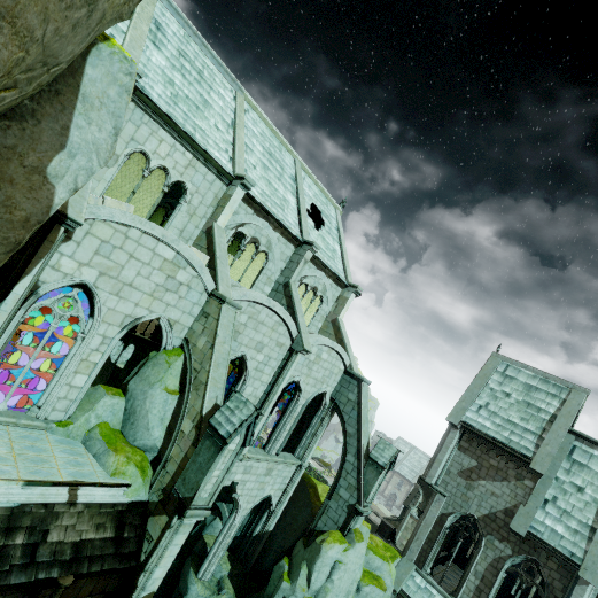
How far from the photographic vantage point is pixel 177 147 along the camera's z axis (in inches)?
596

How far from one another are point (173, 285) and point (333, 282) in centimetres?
1358

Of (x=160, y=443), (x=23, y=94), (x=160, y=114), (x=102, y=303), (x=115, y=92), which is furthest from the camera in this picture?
(x=160, y=114)

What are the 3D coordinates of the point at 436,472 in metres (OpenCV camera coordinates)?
(8.40, 10.58, 22.46)

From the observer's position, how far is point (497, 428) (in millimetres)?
21831

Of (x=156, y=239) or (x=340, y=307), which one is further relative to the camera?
(x=340, y=307)

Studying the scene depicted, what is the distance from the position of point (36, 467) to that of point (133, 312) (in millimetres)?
5121

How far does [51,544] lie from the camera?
937cm

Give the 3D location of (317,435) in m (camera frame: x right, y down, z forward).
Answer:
(1.11, 8.35, 22.44)

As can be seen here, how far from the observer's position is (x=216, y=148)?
16922mm

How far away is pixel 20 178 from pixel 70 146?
40.8 inches

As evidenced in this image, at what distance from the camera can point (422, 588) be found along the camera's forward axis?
2050cm

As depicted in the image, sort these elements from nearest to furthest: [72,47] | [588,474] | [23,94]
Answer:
[23,94] → [72,47] → [588,474]

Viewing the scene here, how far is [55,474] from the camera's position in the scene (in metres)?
10.0

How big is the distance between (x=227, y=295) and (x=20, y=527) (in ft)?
29.3

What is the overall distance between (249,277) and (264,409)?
15.7m

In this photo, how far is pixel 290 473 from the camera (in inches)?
870

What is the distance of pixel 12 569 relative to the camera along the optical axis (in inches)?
337

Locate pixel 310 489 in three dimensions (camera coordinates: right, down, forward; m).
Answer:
(0.70, 11.89, 22.87)

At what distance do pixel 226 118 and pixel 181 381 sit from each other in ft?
43.8

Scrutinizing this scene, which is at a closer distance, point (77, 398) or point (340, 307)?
point (77, 398)

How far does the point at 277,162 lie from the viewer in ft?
74.0
